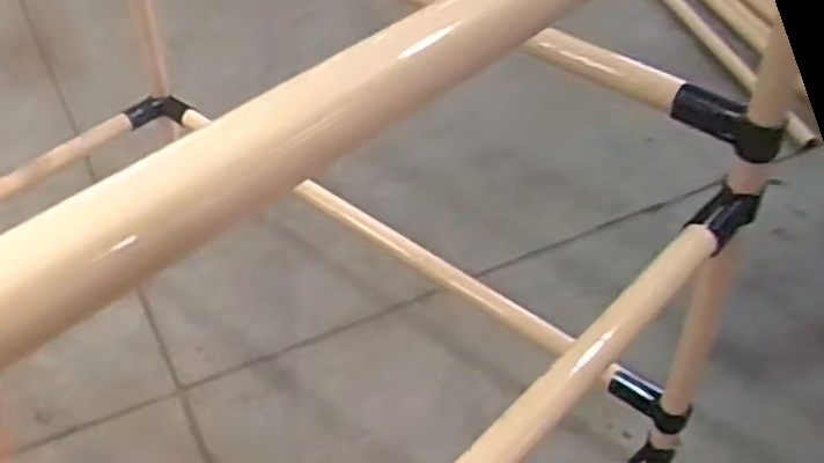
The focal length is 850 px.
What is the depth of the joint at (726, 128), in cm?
68.5
